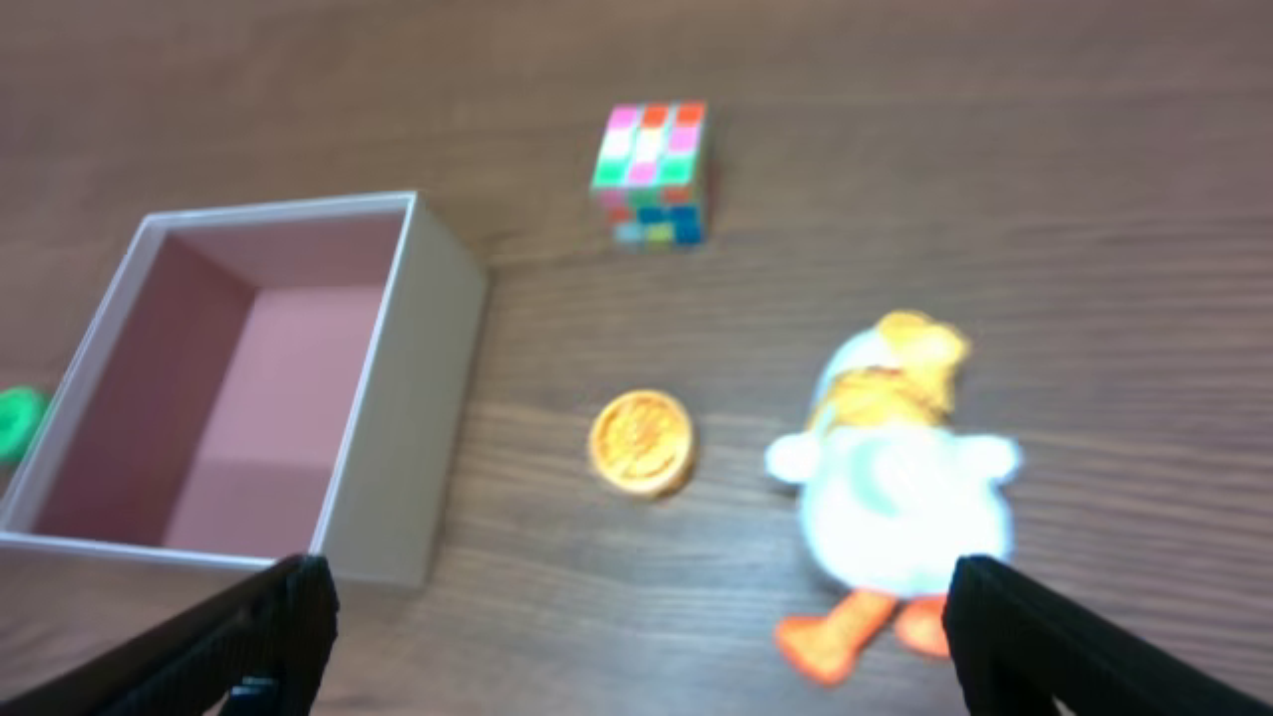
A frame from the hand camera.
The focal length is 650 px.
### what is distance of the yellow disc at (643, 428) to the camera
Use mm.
roughly 326 mm

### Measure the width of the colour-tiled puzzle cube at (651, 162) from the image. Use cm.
roughly 6 cm

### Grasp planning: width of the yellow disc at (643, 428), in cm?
roughly 5 cm

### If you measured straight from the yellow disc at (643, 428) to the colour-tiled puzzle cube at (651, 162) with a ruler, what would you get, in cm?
roughly 15 cm

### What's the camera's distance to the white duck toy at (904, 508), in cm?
roughly 23 cm

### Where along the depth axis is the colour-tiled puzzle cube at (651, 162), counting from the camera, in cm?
roughly 35 cm

